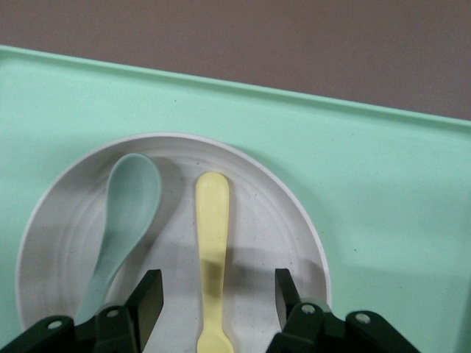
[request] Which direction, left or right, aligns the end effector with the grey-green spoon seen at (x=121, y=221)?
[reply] left
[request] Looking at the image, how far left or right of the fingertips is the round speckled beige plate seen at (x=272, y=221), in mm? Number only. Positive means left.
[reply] -35
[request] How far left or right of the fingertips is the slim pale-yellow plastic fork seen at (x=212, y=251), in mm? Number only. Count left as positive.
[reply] 5
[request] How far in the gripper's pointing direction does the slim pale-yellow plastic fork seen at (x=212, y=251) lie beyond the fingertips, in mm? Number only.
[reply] 25
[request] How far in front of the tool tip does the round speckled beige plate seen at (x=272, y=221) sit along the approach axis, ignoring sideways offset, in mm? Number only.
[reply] 31
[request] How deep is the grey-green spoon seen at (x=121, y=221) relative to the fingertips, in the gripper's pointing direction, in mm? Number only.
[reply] 25
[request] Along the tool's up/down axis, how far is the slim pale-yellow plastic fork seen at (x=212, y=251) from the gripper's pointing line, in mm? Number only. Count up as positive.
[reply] 8
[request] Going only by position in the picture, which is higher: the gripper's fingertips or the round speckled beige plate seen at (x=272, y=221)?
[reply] the round speckled beige plate seen at (x=272, y=221)
